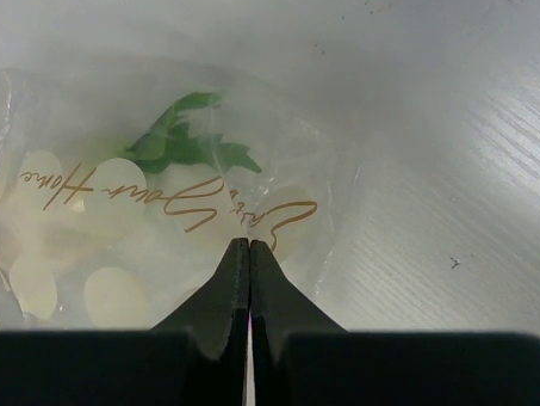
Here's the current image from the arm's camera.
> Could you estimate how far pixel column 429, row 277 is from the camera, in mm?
205mm
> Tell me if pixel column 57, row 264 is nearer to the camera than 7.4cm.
No
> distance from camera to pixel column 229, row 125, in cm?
21.1cm
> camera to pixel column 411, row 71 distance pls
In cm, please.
18.3cm
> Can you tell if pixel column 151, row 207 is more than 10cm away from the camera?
Yes
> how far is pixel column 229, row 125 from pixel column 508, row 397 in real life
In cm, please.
18.8cm
